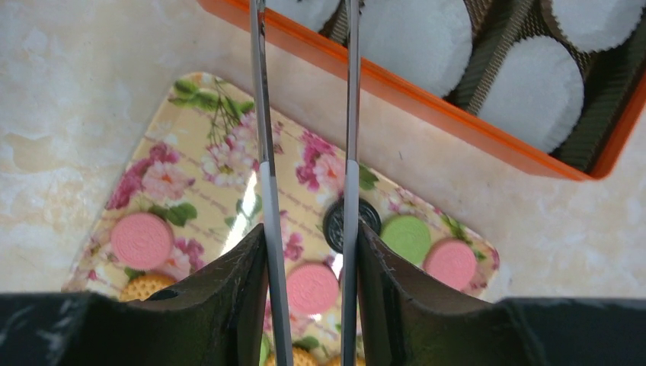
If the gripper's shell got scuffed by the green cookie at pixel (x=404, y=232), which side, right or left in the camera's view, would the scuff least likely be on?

Left

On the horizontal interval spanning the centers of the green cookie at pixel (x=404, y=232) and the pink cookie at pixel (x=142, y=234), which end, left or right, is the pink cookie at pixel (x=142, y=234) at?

Left

